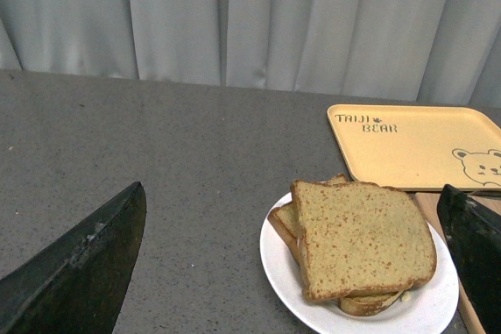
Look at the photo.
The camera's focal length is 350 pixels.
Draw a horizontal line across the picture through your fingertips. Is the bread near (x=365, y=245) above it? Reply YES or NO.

NO.

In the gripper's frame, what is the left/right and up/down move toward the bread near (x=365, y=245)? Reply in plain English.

It's 95 mm right and 198 mm down.

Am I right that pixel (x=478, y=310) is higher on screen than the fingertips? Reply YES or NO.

NO.

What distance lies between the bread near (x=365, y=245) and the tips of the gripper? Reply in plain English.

Something like 271 mm.

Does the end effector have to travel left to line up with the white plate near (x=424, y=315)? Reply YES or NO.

NO.

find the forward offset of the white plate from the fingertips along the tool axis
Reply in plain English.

It's 112 mm.

